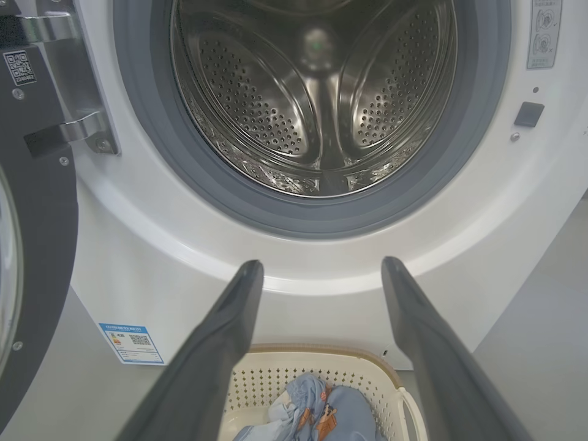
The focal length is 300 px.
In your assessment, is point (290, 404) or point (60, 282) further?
point (290, 404)

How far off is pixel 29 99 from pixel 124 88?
69mm

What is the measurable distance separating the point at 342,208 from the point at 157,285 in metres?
0.24

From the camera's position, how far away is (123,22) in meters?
0.23

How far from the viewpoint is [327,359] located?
0.42m

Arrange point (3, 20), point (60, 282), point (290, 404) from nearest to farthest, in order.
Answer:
point (3, 20)
point (60, 282)
point (290, 404)

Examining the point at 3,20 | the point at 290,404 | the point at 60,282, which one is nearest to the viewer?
the point at 3,20

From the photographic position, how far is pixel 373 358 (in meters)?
0.39

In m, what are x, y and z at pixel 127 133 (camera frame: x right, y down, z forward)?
(-0.152, -0.080, 0.288)

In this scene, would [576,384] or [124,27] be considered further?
[576,384]

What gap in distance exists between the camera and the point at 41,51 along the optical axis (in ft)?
0.70

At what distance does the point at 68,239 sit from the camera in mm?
269

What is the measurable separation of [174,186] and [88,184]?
78mm

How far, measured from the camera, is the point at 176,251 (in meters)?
0.35

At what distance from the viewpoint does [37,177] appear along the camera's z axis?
23.0 cm

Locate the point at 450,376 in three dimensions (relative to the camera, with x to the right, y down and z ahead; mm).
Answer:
(33, 33, 61)

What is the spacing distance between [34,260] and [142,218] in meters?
0.11

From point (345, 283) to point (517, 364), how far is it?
1.419ft

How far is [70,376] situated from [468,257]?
617 millimetres

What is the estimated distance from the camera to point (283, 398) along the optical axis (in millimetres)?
428

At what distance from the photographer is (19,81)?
0.669ft

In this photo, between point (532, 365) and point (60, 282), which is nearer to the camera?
point (60, 282)

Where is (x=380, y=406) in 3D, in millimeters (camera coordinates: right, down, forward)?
(118, 254, 402)
